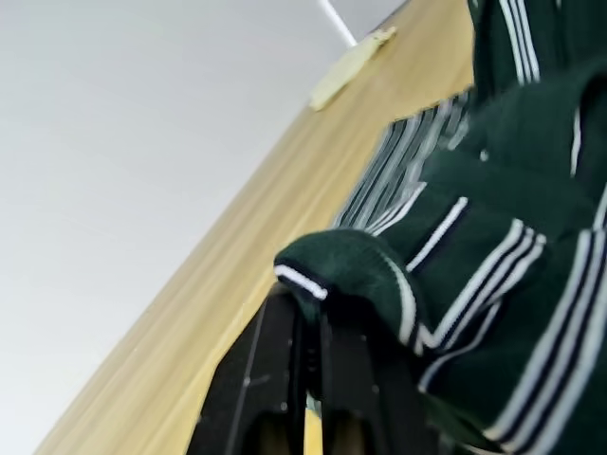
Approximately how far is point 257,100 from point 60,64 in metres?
0.379

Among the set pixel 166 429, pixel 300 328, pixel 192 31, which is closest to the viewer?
pixel 300 328

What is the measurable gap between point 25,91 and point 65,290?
0.352 m

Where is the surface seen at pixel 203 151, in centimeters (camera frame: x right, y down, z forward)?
(-23.8, -21.9, 65.2)

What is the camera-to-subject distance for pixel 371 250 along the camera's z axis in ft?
0.230

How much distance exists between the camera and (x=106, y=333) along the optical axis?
22.59 inches

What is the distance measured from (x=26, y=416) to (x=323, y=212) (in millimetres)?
673

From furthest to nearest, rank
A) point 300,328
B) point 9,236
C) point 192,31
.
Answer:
point 192,31 → point 9,236 → point 300,328

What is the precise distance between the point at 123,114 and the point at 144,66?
0.110 metres

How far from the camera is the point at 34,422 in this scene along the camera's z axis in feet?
1.725

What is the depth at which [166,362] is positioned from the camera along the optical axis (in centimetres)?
37.9

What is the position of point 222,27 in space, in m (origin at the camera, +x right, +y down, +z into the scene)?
(-0.197, -0.505, 0.660)

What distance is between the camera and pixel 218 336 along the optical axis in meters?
0.338

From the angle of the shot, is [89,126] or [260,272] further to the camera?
[89,126]

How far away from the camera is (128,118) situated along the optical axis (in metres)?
0.574

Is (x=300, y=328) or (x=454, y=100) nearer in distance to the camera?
(x=300, y=328)

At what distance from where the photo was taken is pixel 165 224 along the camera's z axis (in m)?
0.630

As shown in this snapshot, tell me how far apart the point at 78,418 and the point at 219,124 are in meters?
0.637

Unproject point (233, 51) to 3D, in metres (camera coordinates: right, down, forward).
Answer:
(-0.175, -0.460, 0.675)

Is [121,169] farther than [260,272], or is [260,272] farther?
[121,169]

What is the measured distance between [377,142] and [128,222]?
20.51 inches

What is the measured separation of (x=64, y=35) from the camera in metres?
0.500

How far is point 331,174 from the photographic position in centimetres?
39.6
